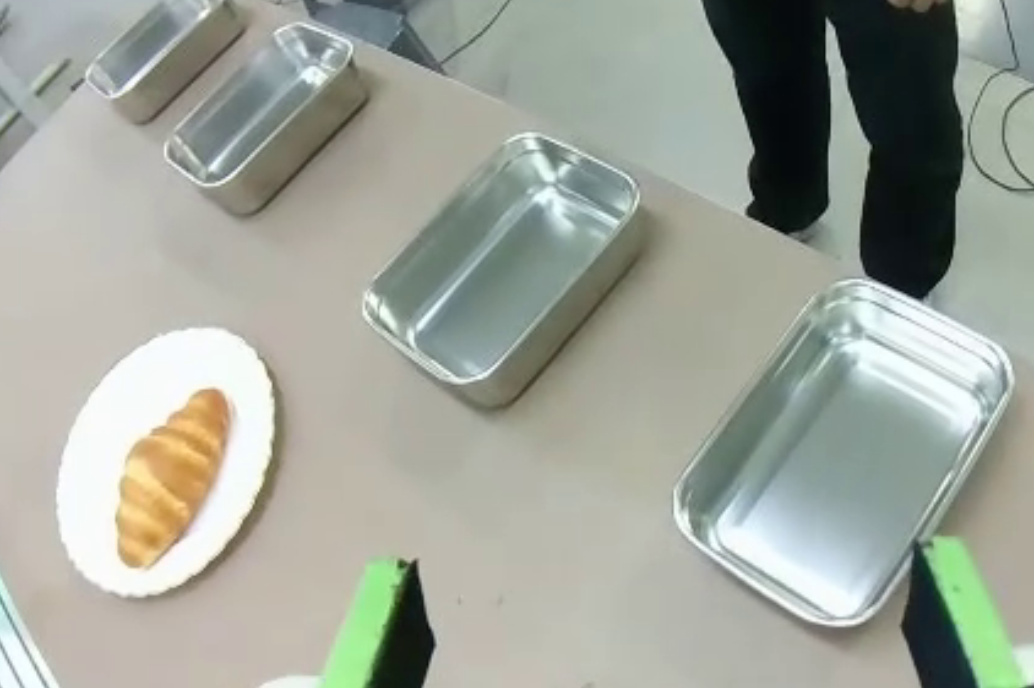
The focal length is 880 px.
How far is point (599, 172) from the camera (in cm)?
60.6
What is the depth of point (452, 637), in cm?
50.5
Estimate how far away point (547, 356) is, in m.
0.575
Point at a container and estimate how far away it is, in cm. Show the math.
Location: (841, 456)
Edges: (755, 586), (930, 308)
Apparent size = sqrt((930 - 755)^2 + (586 - 308)^2) = 328 px
Real size ≈ 18.7 cm
Depth = focal length * real size / apparent size = 880 * 18.7 / 328 = 50.2 cm
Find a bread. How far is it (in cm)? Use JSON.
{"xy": [170, 468], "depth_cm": 56.6}
